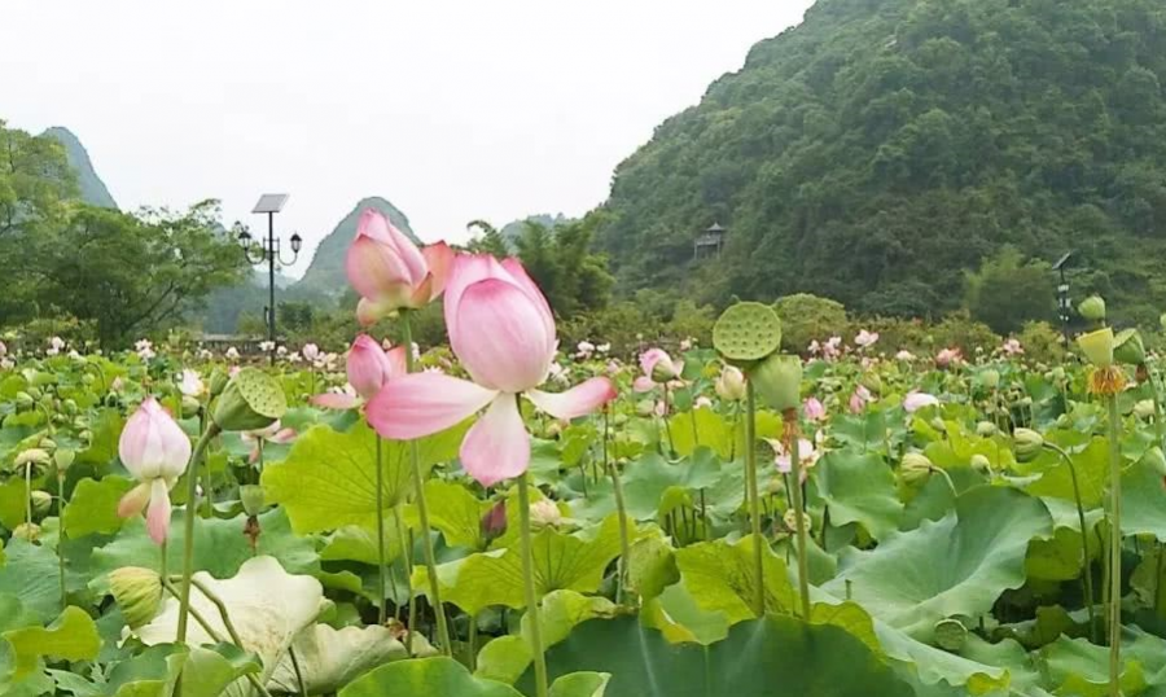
### How far away does the green stem seen at [424, 507] sit from the point where this was shot?
Approximately 7.0 ft.

### Report the depth value at the green seed pod seen at [250, 402].
Approximately 6.6 ft.

### Which one's nearer, the large green lotus leaf seen at [947, 561] or the pink lotus flower seen at [495, 368]?
The pink lotus flower.

